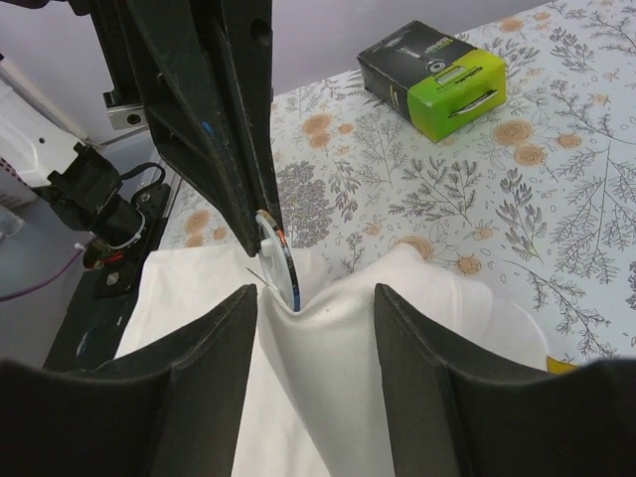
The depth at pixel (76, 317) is 513 millimeters.
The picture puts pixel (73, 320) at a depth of 510 millimeters.
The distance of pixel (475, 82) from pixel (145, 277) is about 449 millimeters.
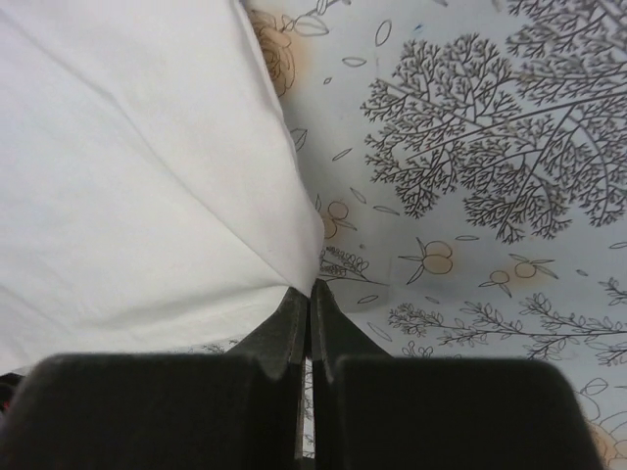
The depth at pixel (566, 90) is 106 millimeters.
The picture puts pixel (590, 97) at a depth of 105 millimeters.
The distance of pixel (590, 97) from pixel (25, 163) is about 267 millimeters.
